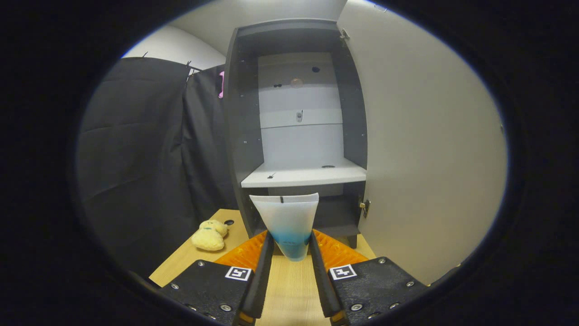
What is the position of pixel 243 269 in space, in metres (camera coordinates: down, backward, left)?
(0.068, -0.064, 0.030)

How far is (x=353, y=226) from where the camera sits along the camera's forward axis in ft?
1.270

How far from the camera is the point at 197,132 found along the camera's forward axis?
2.636 ft

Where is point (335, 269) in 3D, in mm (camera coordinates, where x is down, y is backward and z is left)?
(66, -63, -24)

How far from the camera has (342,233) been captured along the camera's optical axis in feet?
1.178

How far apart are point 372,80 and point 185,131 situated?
3.518ft

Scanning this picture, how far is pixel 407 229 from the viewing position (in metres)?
0.175

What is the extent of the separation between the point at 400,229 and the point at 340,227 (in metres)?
0.215

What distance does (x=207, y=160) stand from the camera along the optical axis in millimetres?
848

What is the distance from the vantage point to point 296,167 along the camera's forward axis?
1.622ft

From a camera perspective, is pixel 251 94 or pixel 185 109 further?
pixel 185 109

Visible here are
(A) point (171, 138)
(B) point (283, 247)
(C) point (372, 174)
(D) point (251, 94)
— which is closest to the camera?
(B) point (283, 247)

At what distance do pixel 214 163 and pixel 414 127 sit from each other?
0.983 meters

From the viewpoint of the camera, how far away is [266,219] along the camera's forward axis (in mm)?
108

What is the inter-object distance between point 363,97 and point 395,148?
7.00 inches

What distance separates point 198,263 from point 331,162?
510 millimetres

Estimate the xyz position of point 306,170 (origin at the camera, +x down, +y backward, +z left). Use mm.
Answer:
(4, -453, -40)

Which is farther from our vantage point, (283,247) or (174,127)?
(174,127)

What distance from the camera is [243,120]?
0.397m

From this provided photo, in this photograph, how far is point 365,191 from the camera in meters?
0.358

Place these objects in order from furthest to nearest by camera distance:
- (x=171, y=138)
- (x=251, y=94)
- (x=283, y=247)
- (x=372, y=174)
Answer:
(x=171, y=138), (x=251, y=94), (x=372, y=174), (x=283, y=247)

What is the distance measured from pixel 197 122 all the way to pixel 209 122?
91 mm

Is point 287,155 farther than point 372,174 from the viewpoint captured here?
Yes
